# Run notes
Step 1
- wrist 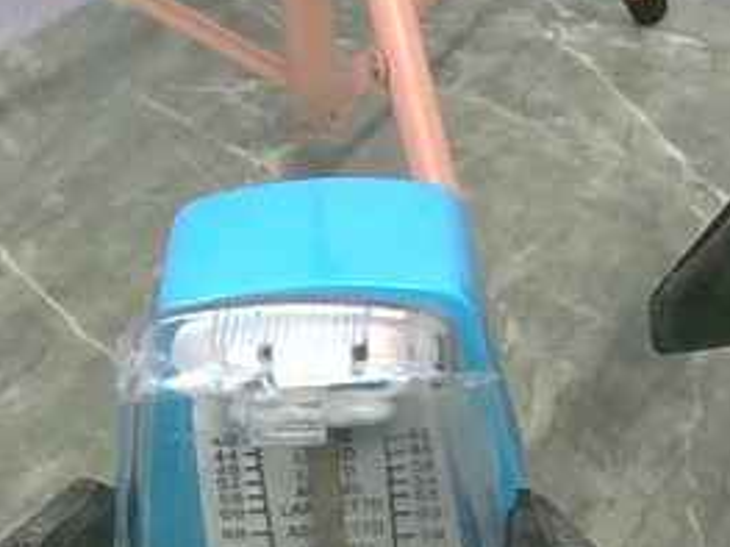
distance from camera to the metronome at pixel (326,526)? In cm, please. About 12.8 centimeters
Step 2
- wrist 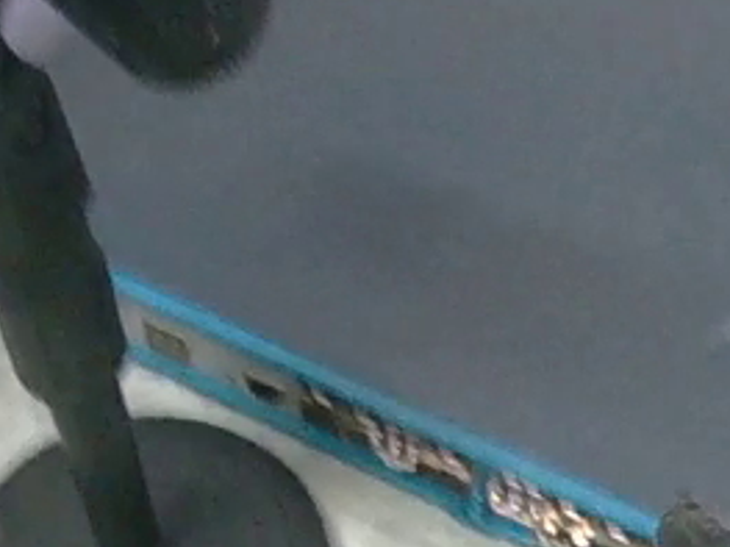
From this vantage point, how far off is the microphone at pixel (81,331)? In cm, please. About 24.3 centimeters
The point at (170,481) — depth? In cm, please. About 34.8 centimeters
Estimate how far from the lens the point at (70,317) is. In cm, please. About 23.9 centimeters
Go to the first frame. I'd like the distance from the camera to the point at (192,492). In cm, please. About 12.9 centimeters
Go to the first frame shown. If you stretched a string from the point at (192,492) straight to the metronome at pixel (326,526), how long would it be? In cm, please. About 1.5 centimeters
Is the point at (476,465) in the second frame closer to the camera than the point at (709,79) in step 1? Yes
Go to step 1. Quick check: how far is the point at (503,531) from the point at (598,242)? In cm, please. About 34.9 centimeters
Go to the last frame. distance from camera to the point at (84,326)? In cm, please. About 24.2 centimeters
